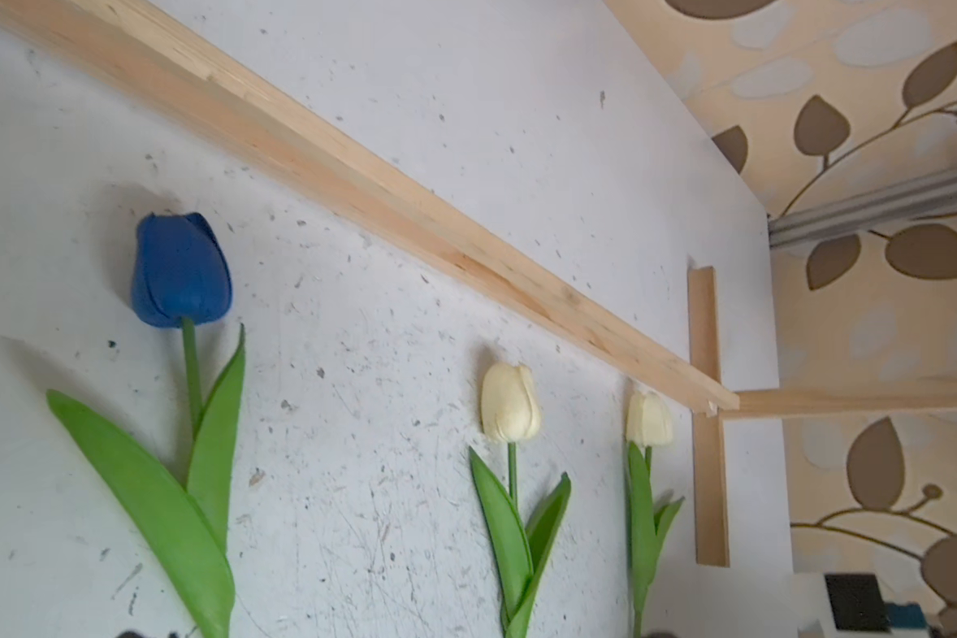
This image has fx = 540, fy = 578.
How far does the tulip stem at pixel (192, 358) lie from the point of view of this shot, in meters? The tulip stem at pixel (192, 358) sits about 0.210 m away.
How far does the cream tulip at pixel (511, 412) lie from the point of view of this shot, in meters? The cream tulip at pixel (511, 412) sits about 0.309 m away.
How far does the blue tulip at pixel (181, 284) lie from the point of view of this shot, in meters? The blue tulip at pixel (181, 284) sits about 0.197 m away.
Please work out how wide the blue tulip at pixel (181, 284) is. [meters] It measures about 0.033 m.
